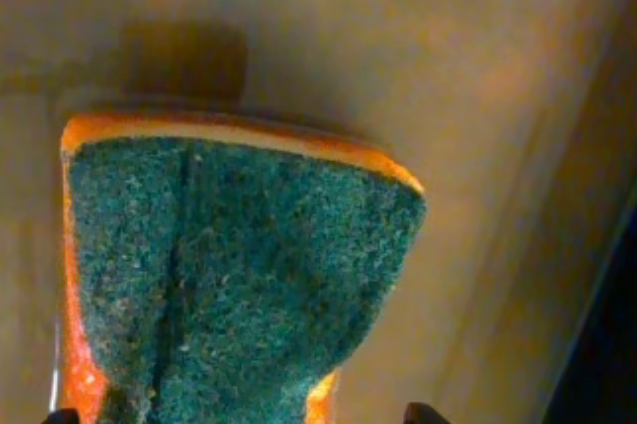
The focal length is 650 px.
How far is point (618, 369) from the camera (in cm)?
12.3
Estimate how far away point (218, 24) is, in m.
0.11
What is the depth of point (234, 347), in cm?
9.5
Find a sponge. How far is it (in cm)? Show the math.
Pixel: (242, 222)
Endpoints: (70, 340), (361, 340)
Size in the image = 361 - 70 = 291 px
Actual size: about 4.3 cm
Distance = focal length * actual size / size in the image = 650 * 4.3 / 291 = 9.6 cm
